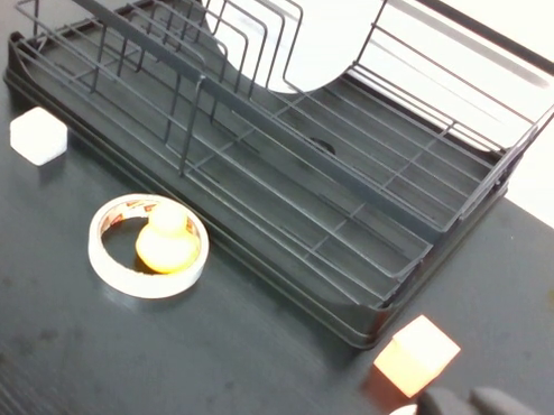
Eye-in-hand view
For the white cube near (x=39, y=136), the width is 5 centimetres.
